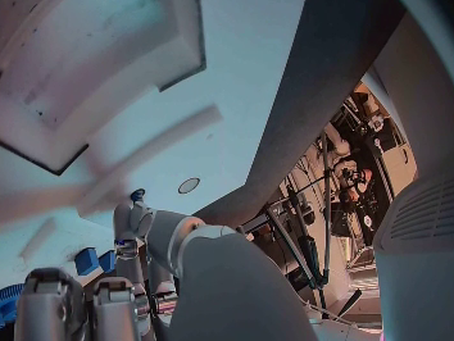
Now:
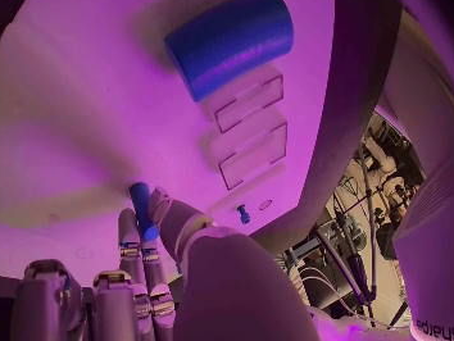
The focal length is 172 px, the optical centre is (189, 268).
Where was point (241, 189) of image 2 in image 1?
[129, 162]
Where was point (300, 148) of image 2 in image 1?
[254, 84]
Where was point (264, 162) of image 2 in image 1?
[148, 89]
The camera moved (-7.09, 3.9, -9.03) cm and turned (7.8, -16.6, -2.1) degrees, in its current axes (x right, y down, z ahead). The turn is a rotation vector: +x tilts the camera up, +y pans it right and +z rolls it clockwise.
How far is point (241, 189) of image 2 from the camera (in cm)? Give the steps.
In image 1: (129, 162)
Lens distortion: too large to triangulate
Estimated depth ≈ 19.8 cm
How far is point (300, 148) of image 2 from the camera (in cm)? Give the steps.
In image 1: (254, 84)
Lens distortion: too large to triangulate
Estimated depth ≈ 16.6 cm
